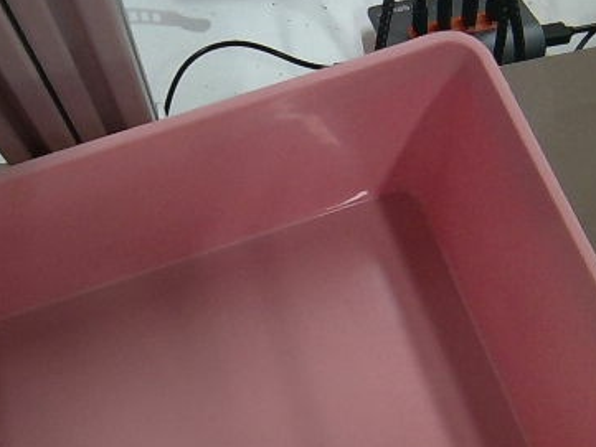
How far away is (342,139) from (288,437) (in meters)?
0.12

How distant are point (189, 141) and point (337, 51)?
0.27 m

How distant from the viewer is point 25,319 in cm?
32.4

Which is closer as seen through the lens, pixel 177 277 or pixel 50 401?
pixel 50 401

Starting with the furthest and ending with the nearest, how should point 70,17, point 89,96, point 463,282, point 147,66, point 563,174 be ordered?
1. point 147,66
2. point 563,174
3. point 463,282
4. point 89,96
5. point 70,17

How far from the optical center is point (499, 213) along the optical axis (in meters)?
0.27

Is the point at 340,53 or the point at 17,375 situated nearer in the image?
the point at 17,375

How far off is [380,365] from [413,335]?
19mm

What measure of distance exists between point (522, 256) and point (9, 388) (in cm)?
21.1

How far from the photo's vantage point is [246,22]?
1.700ft

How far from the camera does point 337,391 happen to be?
31.2cm

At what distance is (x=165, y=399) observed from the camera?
31.0 cm

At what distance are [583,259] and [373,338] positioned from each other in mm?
111

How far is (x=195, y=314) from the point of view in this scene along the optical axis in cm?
32.5

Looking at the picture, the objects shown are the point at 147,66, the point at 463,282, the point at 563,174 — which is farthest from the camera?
the point at 147,66

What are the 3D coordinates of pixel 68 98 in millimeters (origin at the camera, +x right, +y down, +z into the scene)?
(-82, -45, 272)

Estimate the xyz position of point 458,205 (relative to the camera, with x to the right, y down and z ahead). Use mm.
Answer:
(63, -7, 308)

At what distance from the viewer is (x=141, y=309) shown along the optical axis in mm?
326

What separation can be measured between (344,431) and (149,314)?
96 mm

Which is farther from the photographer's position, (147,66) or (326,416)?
(147,66)

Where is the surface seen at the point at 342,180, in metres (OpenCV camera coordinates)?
(0.019, -0.018, 0.323)

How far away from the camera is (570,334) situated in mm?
250

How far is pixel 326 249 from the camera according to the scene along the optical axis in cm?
33.6
